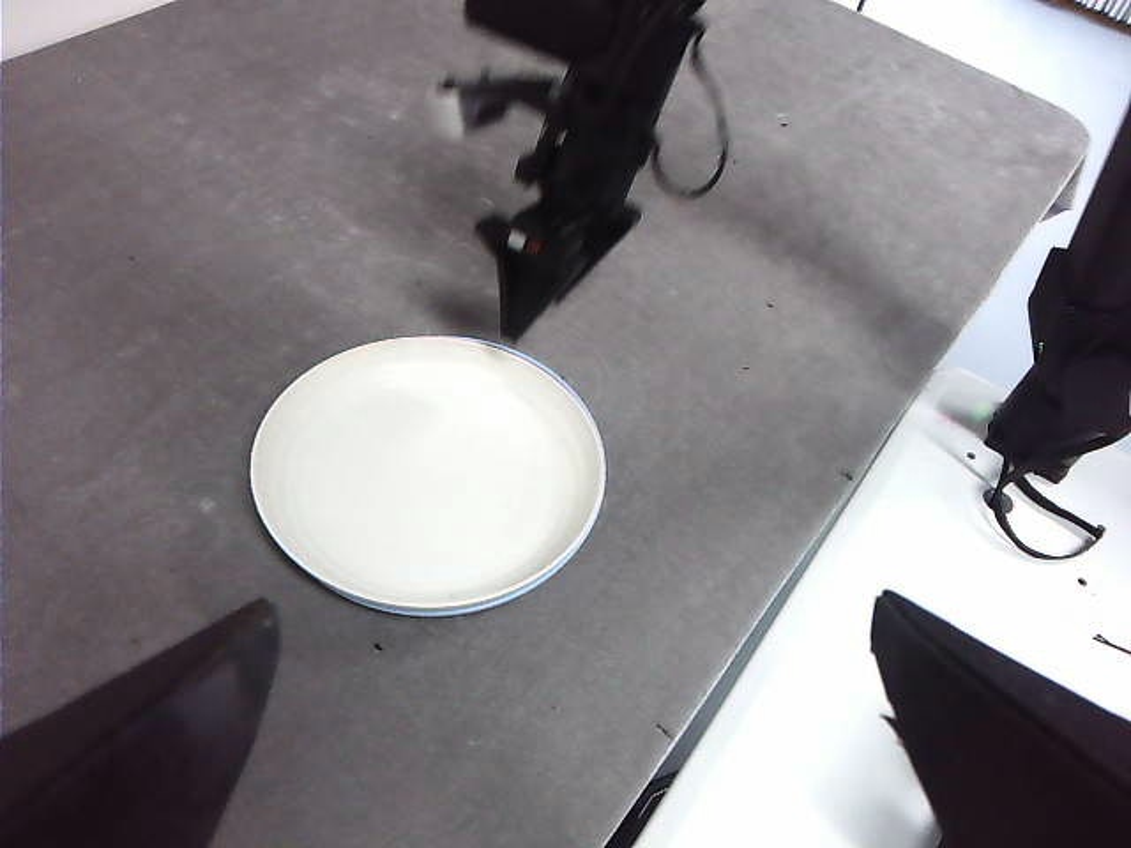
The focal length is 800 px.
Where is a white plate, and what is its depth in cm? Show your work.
Location: (430, 469)
Endpoints: (251, 476), (605, 476)
Size in the image = 605 - 251 = 354 px
Physical size: about 21.1 cm
Depth = focal length * physical size / size in the image = 800 * 21.1 / 354 = 47.7 cm
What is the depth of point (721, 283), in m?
0.64
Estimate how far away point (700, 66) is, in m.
0.78
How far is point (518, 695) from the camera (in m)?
0.43
